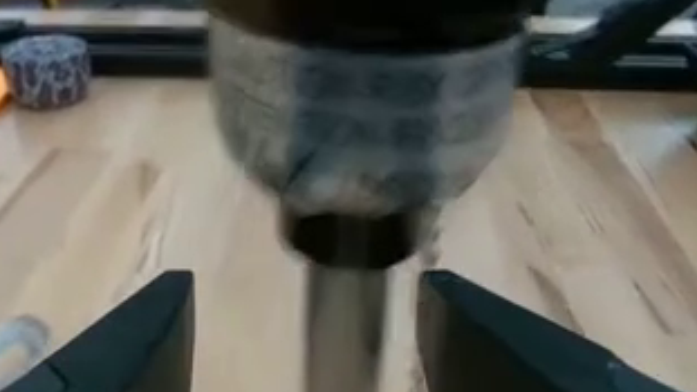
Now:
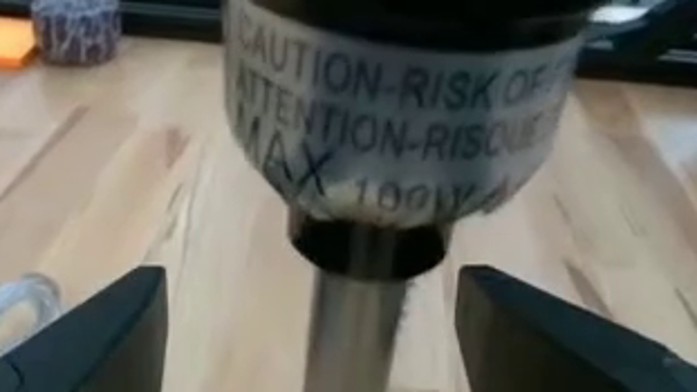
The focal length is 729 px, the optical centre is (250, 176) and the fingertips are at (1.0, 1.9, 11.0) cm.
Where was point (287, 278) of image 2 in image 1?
[257, 299]
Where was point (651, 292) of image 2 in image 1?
[611, 287]
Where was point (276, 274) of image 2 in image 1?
[247, 296]
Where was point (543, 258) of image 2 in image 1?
[506, 261]
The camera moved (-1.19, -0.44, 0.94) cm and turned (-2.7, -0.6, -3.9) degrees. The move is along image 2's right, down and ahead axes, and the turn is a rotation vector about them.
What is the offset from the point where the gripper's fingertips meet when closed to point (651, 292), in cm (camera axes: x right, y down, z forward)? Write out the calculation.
Same point in image 1: (611, 287)
Lens distortion: small
With the camera's turn undone = (611, 287) rotated by (2.7, 0.6, 3.9) degrees = (611, 277)
Disparity in x = 611 - 651 = -40 px
Pixels from centre = 611 - 250 = 361 px
Depth = (focal length * move right - pixels from centre * move ahead) / disparity = (729 * (-1.19) - 361 * 0.94) / (-40) = (-867.51 - 339.34) / (-40) = -1206.85 / (-40) = 30.2 cm
Right of the camera ~ 16.8 cm
Down from the camera ~ 4.9 cm
Offset = (right, down, depth) - fingertips = (16.8, 4.9, 30.2) - (1.0, 1.9, 11.0) = (15.8, 3.0, 19.2) cm
Between the fingers? no
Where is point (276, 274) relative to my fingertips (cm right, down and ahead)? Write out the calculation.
Same point in image 1: (247, 296)
Lens distortion: small
With the camera's turn undone = (247, 296) rotated by (2.7, 0.6, 3.9) degrees = (248, 261)
Disparity in x = 248 - 276 = -28 px
Pixels from centre = 248 - 250 = -2 px
Depth = (focal length * move right - pixels from centre * move ahead) / disparity = (729 * (-1.19) - (-2) * 0.94) / (-28) = (-867.51 - (-1.88)) / (-28) = -865.63 / (-28) = 30.9 cm
Right of the camera = (x - centre x) * depth / focal length = (276 - 250) * 30.9 / 729 = 1.1 cm
Down from the camera = (y - centre y) * depth / focal length = (274 - 176) * 30.9 / 729 = 4.2 cm
Offset = (right, down, depth) - fingertips = (1.1, 4.2, 30.9) - (1.0, 1.9, 11.0) = (0.1, 2.3, 19.9) cm
Between the fingers? no
